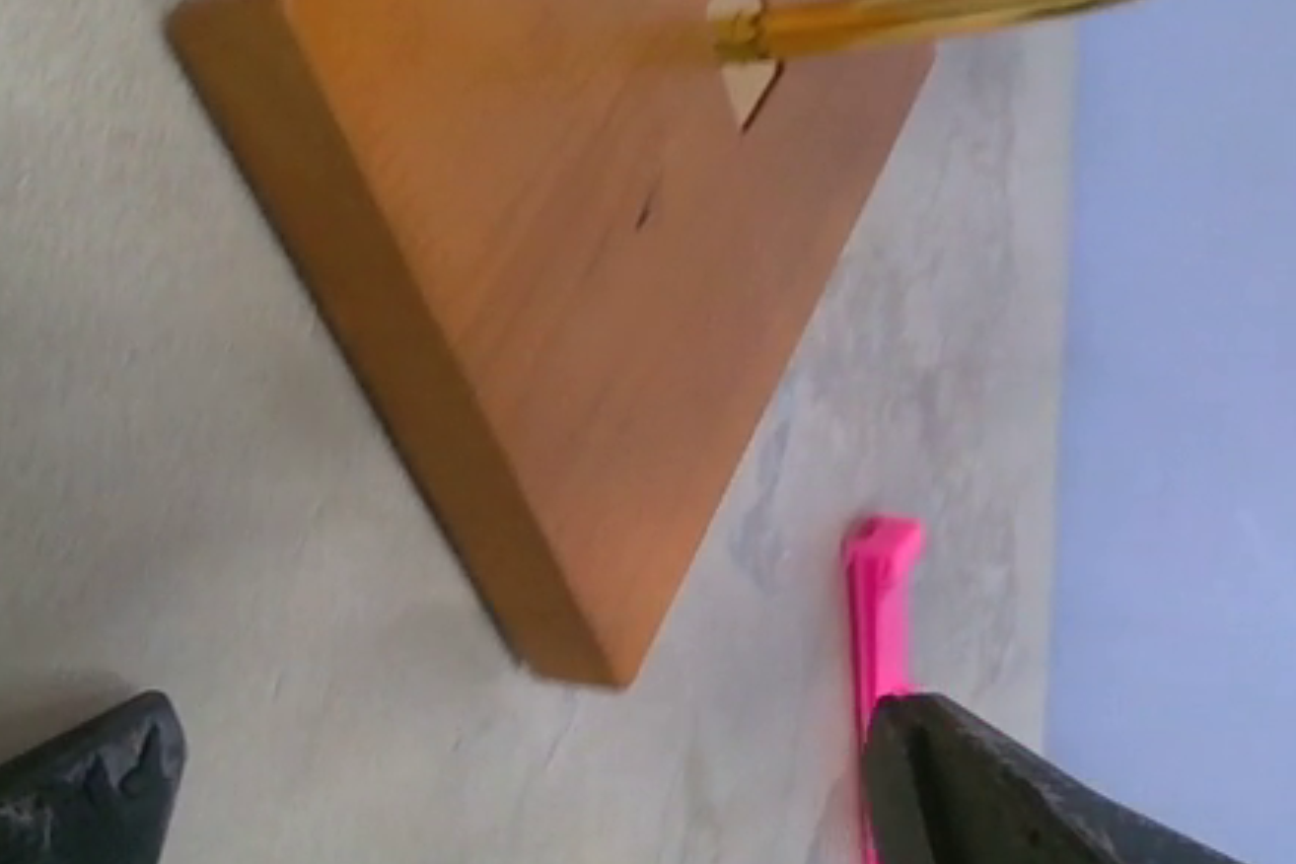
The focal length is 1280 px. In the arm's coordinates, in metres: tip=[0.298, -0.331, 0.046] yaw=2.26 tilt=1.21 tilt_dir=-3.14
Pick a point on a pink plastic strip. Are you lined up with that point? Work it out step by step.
Pink plastic strip: at (880, 551)
Spot straight below the gripper: (273, 688)
Error right in the image ≈ 0.218 m
Error up in the image ≈ 0.008 m
Image right, in the arm's axes = (cos(yaw), sin(yaw)) = (cos(2.26), sin(2.26)) = (-0.636, 0.772)
Image up, in the arm's axes = (-sin(yaw), cos(yaw)) = (-0.772, -0.636)
Move = error right · image right + error up · image up = 0.218 · (-0.636, 0.772) + 0.008 · (-0.772, -0.636) = (-0.145, 0.163) m
Goal = tip + move = (0.298, -0.331) + (-0.145, 0.163) = (0.153, -0.168) m
Distance to move = √((-0.145)² + 0.163²) = 0.218 m
Lined up (within 0.02 m)? 0.218 ≥ 0.02, so no
